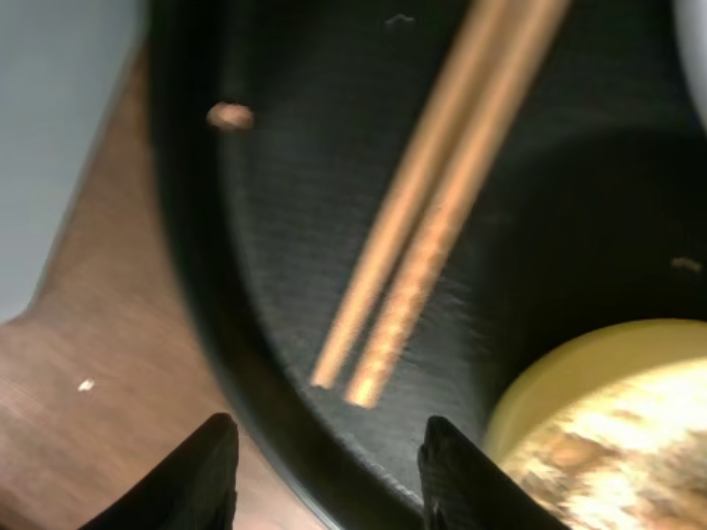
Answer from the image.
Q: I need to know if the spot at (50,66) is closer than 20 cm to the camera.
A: Yep.
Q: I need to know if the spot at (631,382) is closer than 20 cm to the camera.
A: Yep.
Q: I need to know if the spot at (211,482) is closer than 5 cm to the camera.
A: Nope.
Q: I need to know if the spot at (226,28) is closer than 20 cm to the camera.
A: Yep.
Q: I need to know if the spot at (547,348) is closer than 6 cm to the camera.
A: Nope.
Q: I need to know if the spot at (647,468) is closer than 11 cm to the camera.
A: Nope.
